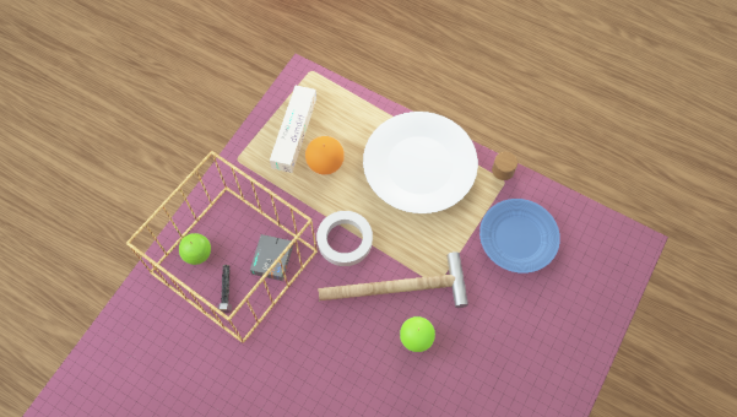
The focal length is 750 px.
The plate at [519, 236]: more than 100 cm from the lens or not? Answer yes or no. Yes.
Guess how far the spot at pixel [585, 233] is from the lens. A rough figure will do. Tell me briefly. Roughly 157 cm from the viewpoint.
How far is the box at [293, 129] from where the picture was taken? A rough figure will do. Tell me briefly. Maybe 162 cm.
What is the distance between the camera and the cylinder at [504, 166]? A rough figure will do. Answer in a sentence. It's roughly 158 cm from the lens.
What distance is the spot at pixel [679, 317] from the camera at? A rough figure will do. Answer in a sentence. It's 244 cm away.
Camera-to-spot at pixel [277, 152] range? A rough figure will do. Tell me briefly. Maybe 160 cm.
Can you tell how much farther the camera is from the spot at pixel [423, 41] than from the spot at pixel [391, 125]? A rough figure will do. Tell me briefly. About 123 cm.
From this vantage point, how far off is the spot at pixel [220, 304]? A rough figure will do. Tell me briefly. Roughly 148 cm.
